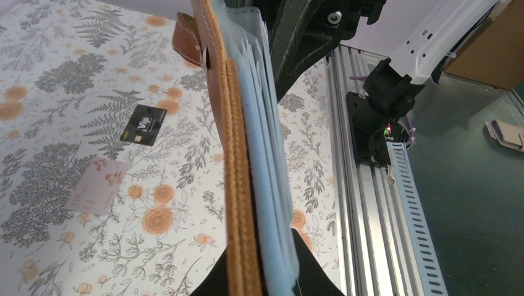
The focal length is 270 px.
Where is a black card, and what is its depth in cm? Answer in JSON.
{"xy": [141, 132], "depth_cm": 44.5}
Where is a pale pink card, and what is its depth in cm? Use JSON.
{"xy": [91, 197], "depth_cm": 36.5}
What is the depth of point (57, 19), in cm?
57.0
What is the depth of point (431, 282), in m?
0.393
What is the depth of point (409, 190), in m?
0.489
